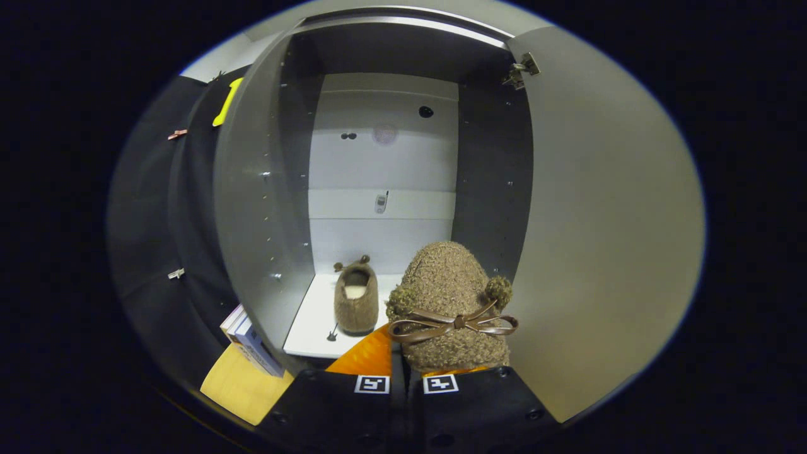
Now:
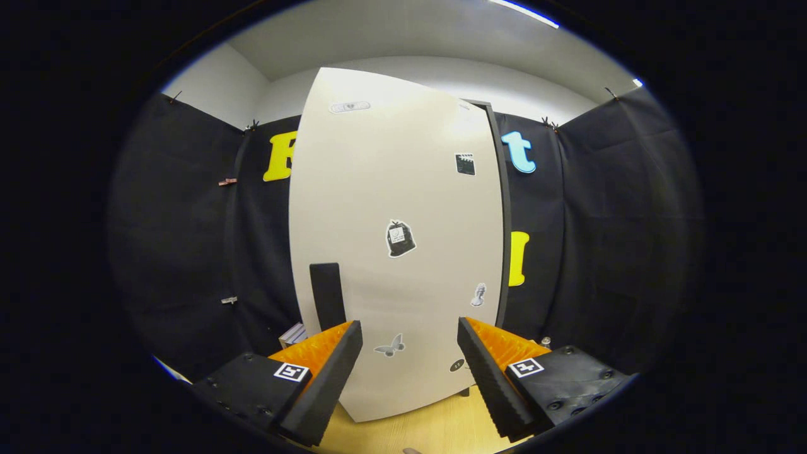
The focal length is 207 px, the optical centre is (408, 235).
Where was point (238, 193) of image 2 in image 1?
[186, 146]
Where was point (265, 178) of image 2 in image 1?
[214, 122]
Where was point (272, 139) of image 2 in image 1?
[232, 83]
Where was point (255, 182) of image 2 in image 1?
[203, 131]
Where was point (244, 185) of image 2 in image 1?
[193, 135]
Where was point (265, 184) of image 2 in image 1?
[213, 130]
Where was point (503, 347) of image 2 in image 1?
moved
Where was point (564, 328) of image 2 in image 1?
hidden
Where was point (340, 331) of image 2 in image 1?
moved
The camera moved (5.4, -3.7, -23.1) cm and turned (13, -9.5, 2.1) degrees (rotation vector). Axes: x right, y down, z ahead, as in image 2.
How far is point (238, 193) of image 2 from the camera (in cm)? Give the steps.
In image 1: (186, 146)
Lens distortion: too large to triangulate
Estimated depth: about 80.6 cm
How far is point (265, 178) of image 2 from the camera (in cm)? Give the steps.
In image 1: (214, 122)
Lens distortion: too large to triangulate
Estimated depth: about 85.4 cm
